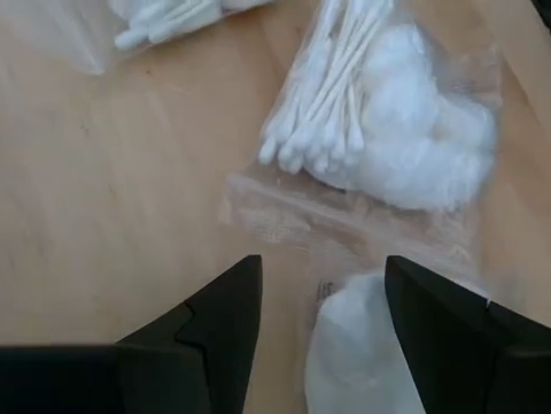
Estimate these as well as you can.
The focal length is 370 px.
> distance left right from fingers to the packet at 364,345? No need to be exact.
0.01 m right
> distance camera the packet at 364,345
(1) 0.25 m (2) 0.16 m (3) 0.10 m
3
